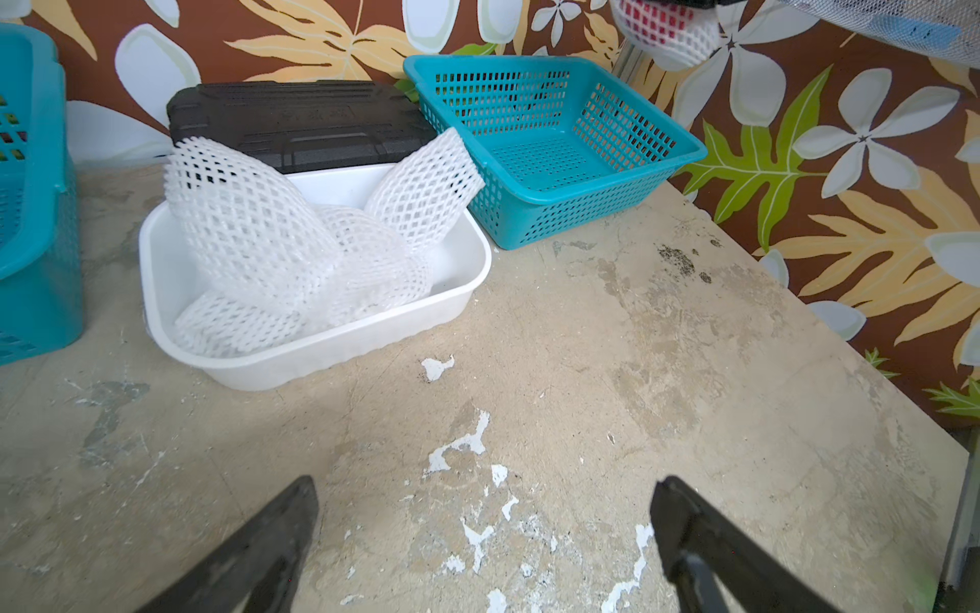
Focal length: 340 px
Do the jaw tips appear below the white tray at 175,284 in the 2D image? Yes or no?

yes

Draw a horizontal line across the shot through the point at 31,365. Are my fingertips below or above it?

below

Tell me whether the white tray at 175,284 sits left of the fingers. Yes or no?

yes

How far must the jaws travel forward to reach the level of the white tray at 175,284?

166 millimetres

